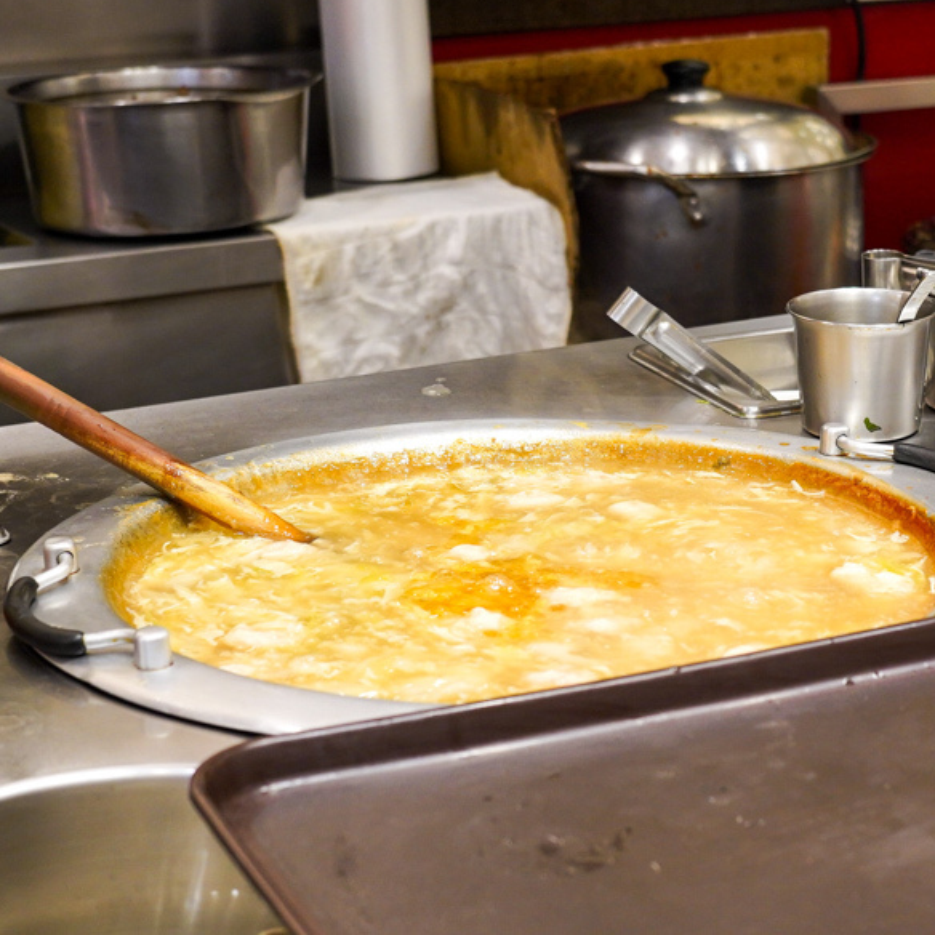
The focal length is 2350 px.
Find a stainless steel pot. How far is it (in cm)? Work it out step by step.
Pixel: (711, 202)
Edges: (577, 205), (858, 202)
Size in pixels = sqrt((858 - 577)^2 + (205 - 202)^2) = 281 px
Physical size ≈ 32.7 cm
Distance = focal length * physical size / size in pixels = 2350 * 32.7 / 281 = 273.5 cm
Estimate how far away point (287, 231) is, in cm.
259.9
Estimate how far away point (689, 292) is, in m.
2.725
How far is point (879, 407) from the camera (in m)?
1.783
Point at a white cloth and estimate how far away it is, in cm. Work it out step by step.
Pixel: (421, 274)
Edges: (287, 290), (562, 261)
Size in pixels = sqrt((562 - 287)^2 + (290 - 261)^2) = 277 px
Physical size ≈ 31.8 cm
Distance = focal length * physical size / size in pixels = 2350 * 31.8 / 277 = 269.8 cm
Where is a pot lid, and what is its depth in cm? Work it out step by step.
Pixel: (705, 130)
Edges: (561, 124), (868, 143)
Size in pixels = sqrt((868 - 561)^2 + (143 - 124)^2) = 308 px
Physical size ≈ 35.8 cm
Distance = focal length * physical size / size in pixels = 2350 * 35.8 / 308 = 273.1 cm
